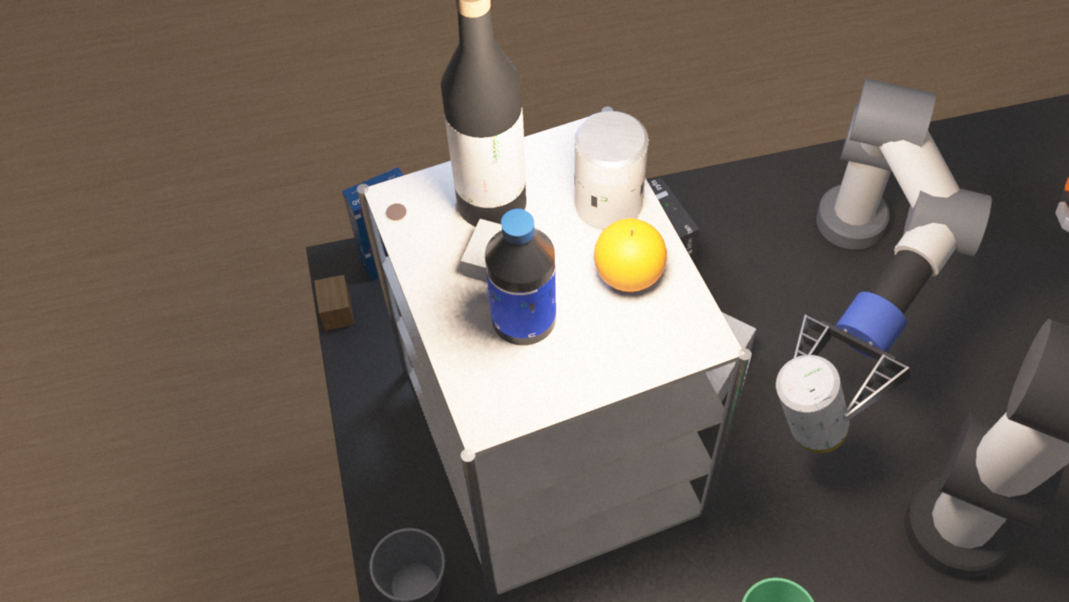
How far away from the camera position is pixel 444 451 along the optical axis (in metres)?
1.55

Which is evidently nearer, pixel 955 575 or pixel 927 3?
pixel 955 575

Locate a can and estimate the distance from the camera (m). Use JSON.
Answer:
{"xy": [609, 168], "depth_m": 1.145}

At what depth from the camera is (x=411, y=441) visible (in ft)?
5.15

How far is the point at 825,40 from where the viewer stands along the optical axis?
10.628 ft

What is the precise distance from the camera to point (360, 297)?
1.70 m

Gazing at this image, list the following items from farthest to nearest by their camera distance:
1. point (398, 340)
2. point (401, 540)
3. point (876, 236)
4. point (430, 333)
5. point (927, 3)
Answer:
1. point (927, 3)
2. point (876, 236)
3. point (398, 340)
4. point (401, 540)
5. point (430, 333)

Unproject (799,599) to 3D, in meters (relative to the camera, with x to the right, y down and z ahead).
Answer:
(0.311, 0.351, 1.369)

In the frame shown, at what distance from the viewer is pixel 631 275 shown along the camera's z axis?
114.6cm

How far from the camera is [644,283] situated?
45.55 inches

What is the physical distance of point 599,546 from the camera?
147.5 centimetres

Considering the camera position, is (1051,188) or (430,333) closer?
(430,333)

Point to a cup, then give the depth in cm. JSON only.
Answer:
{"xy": [408, 566], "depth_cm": 147.4}

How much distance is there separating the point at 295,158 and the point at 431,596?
6.158 ft

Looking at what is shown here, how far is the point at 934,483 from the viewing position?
1481mm

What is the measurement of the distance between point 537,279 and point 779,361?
0.66 meters

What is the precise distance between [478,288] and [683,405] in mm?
265

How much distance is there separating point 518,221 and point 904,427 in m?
0.77

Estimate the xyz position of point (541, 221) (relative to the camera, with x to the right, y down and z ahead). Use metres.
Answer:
(0.008, -0.084, 1.243)
